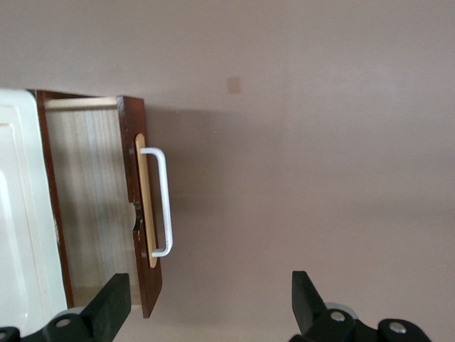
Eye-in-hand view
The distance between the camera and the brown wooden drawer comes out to 15.8 inches.
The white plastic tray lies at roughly 13.2 inches from the camera.
